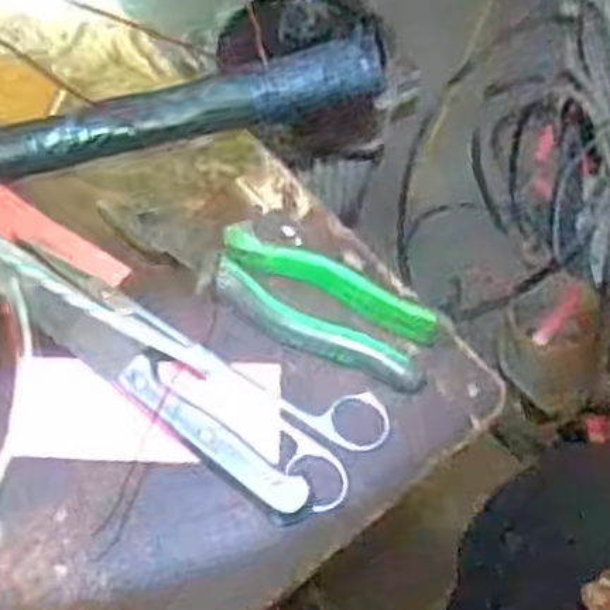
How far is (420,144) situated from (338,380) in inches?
33.35

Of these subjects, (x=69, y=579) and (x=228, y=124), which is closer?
(x=69, y=579)

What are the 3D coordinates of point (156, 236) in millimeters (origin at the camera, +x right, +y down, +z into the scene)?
(-80, -37, 493)

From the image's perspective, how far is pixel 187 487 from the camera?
17.14 inches

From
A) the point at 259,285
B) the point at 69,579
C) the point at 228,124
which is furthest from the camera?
the point at 228,124

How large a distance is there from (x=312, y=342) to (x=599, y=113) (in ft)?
1.744

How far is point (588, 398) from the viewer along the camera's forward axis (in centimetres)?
103.3

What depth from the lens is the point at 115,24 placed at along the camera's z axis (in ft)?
1.898

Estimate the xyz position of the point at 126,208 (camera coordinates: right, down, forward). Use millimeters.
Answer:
(-98, -53, 503)

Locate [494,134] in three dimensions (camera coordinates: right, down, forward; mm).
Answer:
(249, -223, 1264)

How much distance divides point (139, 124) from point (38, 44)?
0.347ft

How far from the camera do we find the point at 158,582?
420 mm

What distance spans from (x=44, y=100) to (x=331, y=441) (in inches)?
10.57

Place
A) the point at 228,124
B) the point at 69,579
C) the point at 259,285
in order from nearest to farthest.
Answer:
the point at 69,579, the point at 259,285, the point at 228,124

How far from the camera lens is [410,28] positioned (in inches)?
59.61

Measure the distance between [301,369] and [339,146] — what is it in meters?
0.523

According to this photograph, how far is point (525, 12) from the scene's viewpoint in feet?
4.683

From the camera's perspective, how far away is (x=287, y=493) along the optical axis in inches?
16.59

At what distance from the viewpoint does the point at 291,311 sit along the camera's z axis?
47.8 cm

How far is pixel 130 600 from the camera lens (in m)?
0.416

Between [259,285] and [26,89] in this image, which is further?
[26,89]

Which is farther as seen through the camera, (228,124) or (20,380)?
(228,124)

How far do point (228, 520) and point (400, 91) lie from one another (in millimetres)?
608
